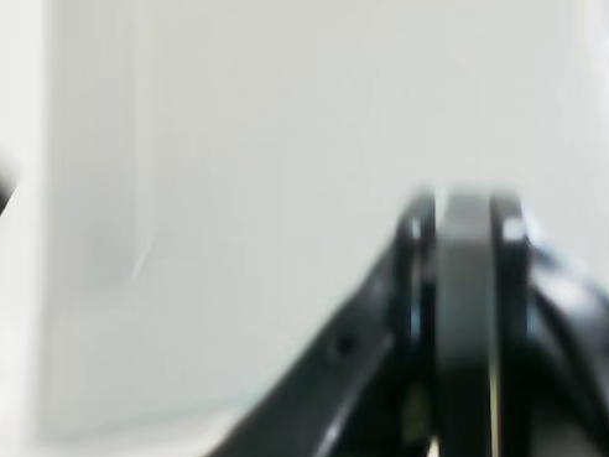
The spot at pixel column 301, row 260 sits 48.0 centimetres from the camera.
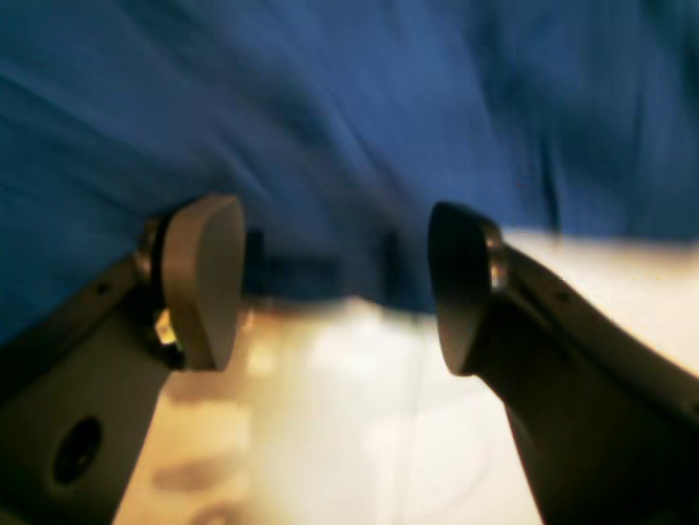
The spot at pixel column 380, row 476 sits 22.7 centimetres from the camera.
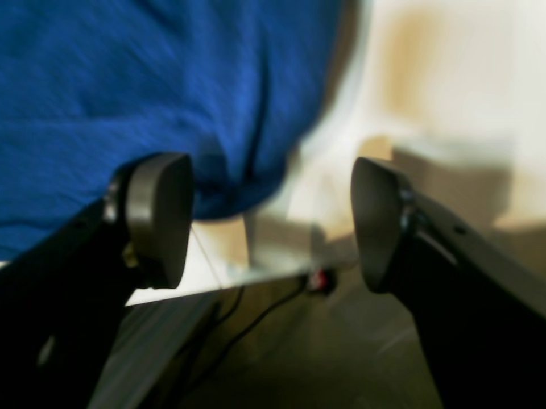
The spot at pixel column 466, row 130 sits 11.8 centimetres from the camera.
